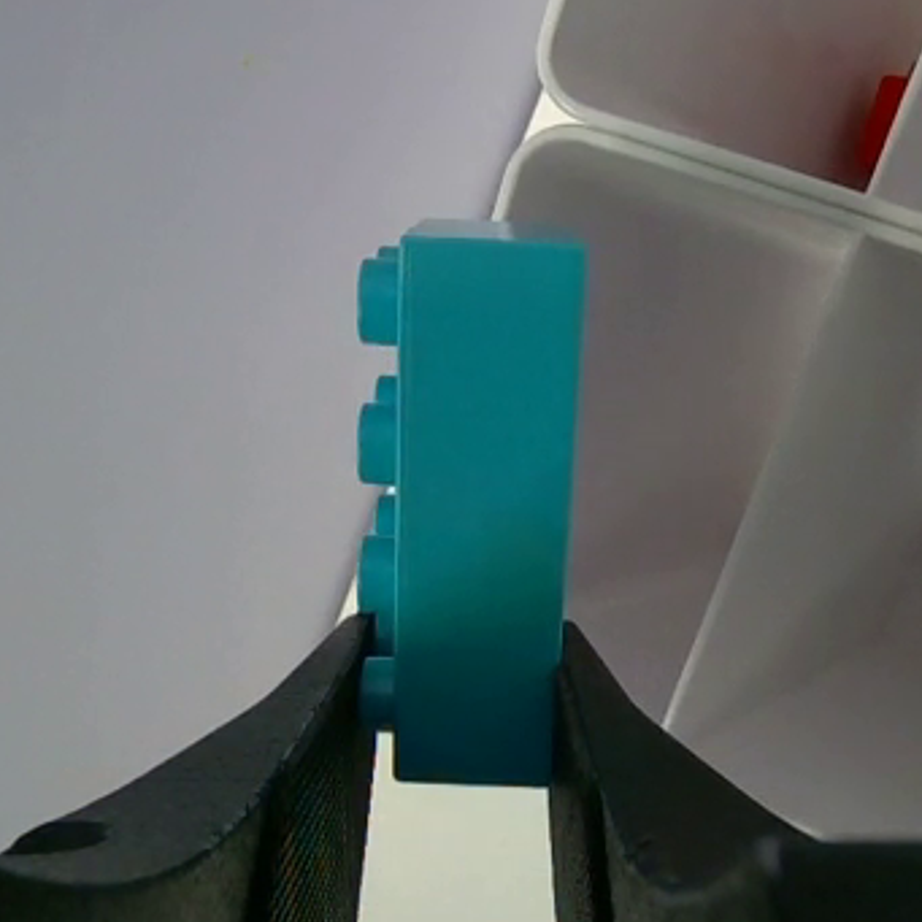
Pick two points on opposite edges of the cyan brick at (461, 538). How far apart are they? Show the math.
Real size ≈ 6.3 cm
Edge pixels: (452, 782), (474, 225)
Apparent size = sqrt((474 - 452)^2 + (782 - 225)^2) = 557 px
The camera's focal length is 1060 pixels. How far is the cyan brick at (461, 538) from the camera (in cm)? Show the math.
Depth = focal length * real size / apparent size = 1060 * 6.3 / 557 = 12.0 cm
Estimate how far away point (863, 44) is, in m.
0.224
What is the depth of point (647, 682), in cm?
20.5
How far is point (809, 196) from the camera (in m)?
0.150
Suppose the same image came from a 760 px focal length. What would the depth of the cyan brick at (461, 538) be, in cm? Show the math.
Depth = focal length * real size / apparent size = 760 * 6.3 / 557 = 8.6 cm
